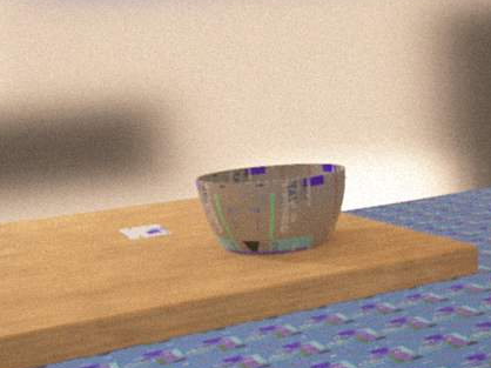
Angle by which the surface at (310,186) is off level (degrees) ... 87°
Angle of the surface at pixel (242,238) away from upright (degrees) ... 26°
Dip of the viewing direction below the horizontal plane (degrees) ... 7°
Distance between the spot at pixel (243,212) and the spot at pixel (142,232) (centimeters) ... 25.4 centimetres
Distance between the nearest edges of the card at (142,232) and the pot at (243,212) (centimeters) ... 9.9 centimetres
